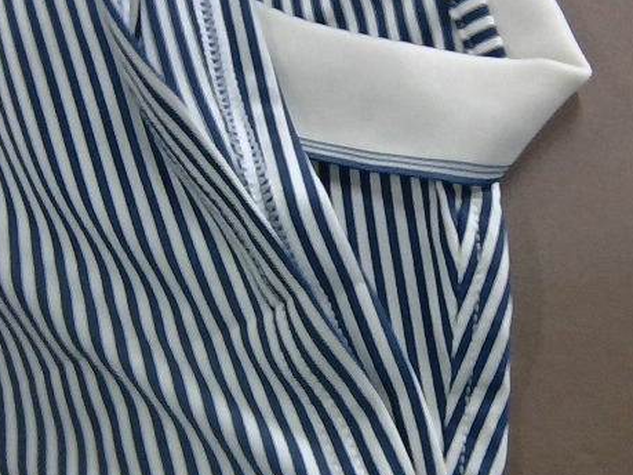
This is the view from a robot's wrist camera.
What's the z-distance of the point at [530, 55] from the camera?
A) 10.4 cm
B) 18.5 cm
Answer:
B)
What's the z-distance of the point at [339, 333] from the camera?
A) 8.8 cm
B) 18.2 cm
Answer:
B)
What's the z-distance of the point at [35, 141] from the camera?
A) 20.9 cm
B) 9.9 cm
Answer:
A)
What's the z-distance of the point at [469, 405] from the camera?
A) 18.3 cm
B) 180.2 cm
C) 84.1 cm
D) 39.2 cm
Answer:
A)
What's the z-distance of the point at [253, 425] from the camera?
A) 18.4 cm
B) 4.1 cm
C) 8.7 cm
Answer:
A)
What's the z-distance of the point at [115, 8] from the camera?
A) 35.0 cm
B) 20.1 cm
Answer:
B)
